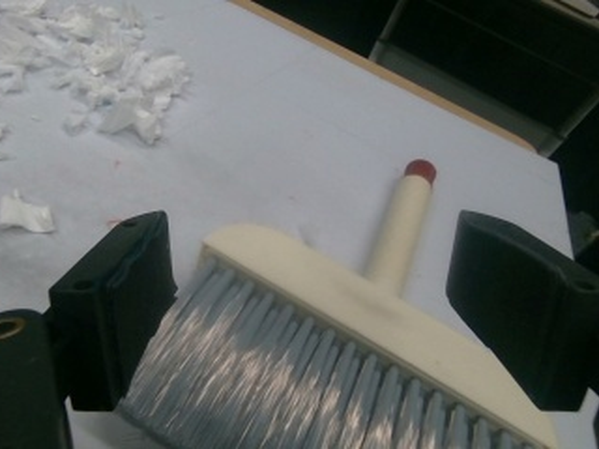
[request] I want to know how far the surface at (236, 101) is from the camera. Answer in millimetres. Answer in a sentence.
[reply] From where the picture was taken, the surface at (236, 101) is about 309 millimetres away.
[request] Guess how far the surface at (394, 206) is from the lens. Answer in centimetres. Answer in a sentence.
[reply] The distance from the camera to the surface at (394, 206) is 27.1 centimetres.
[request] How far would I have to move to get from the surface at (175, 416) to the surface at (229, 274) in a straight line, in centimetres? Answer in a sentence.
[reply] Measured point to point, the surface at (175, 416) and the surface at (229, 274) are 6.4 centimetres apart.
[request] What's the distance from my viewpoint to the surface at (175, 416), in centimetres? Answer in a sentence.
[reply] From where the picture was taken, the surface at (175, 416) is about 13.8 centimetres away.
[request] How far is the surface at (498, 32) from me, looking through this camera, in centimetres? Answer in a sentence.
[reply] The camera sees the surface at (498, 32) at a depth of 144.8 centimetres.
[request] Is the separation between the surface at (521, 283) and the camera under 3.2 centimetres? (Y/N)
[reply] N
